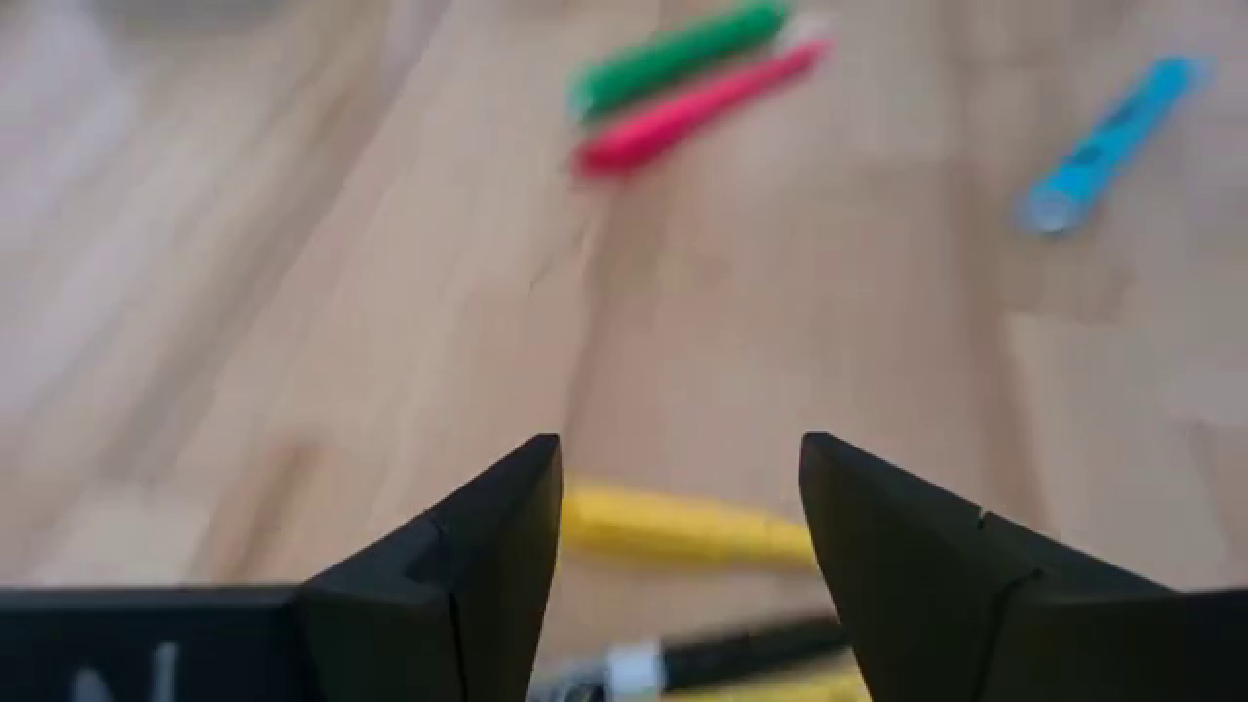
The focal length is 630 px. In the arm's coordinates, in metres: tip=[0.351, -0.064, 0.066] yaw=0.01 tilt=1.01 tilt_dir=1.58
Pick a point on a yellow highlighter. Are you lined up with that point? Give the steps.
Yellow highlighter: pixel (621, 523)
Going straight down, the gripper lands at: (670, 594)
Offset right in the picture ≈ -0.013 m
Offset up in the picture ≈ 0.018 m
Picture right, in the arm's axes = (cos(yaw), sin(yaw)) = (cos(0.01), sin(0.01)) = (1.000, 0.010)
Picture up, in the arm's axes = (-sin(yaw), cos(yaw)) = (-0.010, 1.000)
Move = offset right × picture right + offset up × picture up = -0.013 × (1.000, 0.010) + 0.018 × (-0.010, 1.000) = (-0.013, 0.018) m
New position = tip + move = (0.351, -0.064) + (-0.013, 0.018) = (0.338, -0.046) m
Length of the move = √((-0.013)² + 0.018²) = 0.022 m
Lined up (within 0.02 m)? 0.022 ≥ 0.02, so no
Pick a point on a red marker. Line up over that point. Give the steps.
Red marker: pixel (634, 139)
Going straight down, the gripper lands at: (670, 594)
Offset right in the picture ≈ -0.008 m
Offset up in the picture ≈ 0.172 m
Picture right, in the arm's axes = (cos(yaw), sin(yaw)) = (cos(0.01), sin(0.01)) = (1.000, 0.010)
Picture up, in the arm's axes = (-sin(yaw), cos(yaw)) = (-0.010, 1.000)
Move = offset right × picture right + offset up × picture up = -0.008 × (1.000, 0.010) + 0.172 × (-0.010, 1.000) = (-0.010, 0.172) m
New position = tip + move = (0.351, -0.064) + (-0.010, 0.172) = (0.341, 0.108) m
Length of the move = √((-0.010)² + 0.172²) = 0.172 m
Lined up before moving (within 0.02 m)? 0.172 ≥ 0.02, so no
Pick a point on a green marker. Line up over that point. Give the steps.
Green marker: pixel (648, 67)
Going straight down, the gripper lands at: (670, 594)
Offset right in the picture ≈ -0.002 m
Offset up in the picture ≈ 0.216 m
Picture right, in the arm's axes = (cos(yaw), sin(yaw)) = (cos(0.01), sin(0.01)) = (1.000, 0.010)
Picture up, in the arm's axes = (-sin(yaw), cos(yaw)) = (-0.010, 1.000)
Move = offset right × picture right + offset up × picture up = -0.002 × (1.000, 0.010) + 0.216 × (-0.010, 1.000) = (-0.004, 0.216) m
New position = tip + move = (0.351, -0.064) + (-0.004, 0.216) = (0.347, 0.152) m
Length of the move = √((-0.004)² + 0.216²) = 0.216 m
Lined up before moving (within 0.02 m)? 0.216 ≥ 0.02, so no
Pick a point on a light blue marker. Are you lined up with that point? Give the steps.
Light blue marker: pixel (1059, 203)
Going straight down, the gripper lands at: (670, 594)
Offset right in the picture ≈ 0.143 m
Offset up in the picture ≈ 0.128 m
Picture right, in the arm's axes = (cos(yaw), sin(yaw)) = (cos(0.01), sin(0.01)) = (1.000, 0.010)
Picture up, in the arm's axes = (-sin(yaw), cos(yaw)) = (-0.010, 1.000)
Move = offset right × picture right + offset up × picture up = 0.143 × (1.000, 0.010) + 0.128 × (-0.010, 1.000) = (0.142, 0.129) m
New position = tip + move = (0.351, -0.064) + (0.142, 0.129) = (0.493, 0.065) m
Length of the move = √(0.142² + 0.129²) = 0.192 m
Lined up (within 0.02 m)? 0.192 ≥ 0.02, so no
